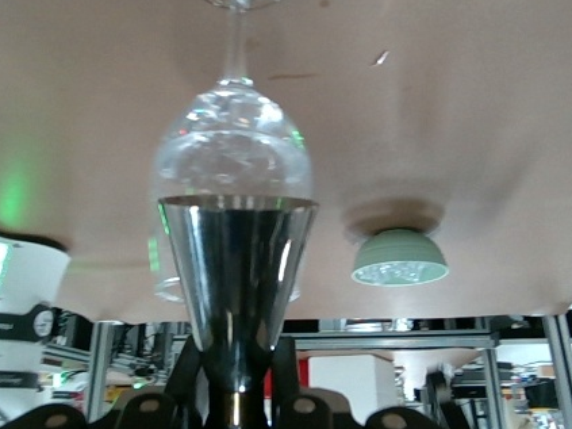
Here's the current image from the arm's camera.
camera to pixel 272,180 distance pls
(in meters) Format: JSON
Answer: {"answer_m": 0.246}
Judging by depth only, is the cup located at 237,264 nearer to the viewer than pixel 459,290? Format: JSON
Answer: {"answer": true}
From this vantage point, how far off is pixel 273,230? (in meters) Format: JSON
Answer: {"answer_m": 0.133}
Which is farther out, pixel 498,11 or pixel 265,168? Format: JSON
Answer: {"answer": "pixel 498,11"}
